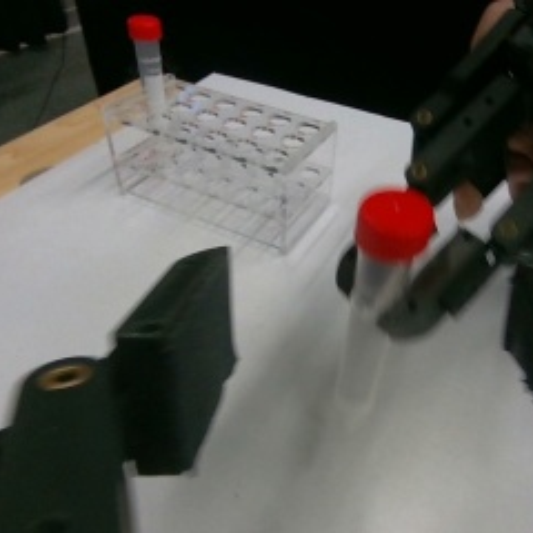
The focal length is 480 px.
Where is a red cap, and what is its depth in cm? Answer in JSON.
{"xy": [396, 209], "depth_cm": 13.7}
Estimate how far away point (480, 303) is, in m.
0.333
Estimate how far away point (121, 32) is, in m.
1.340
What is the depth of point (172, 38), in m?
1.391
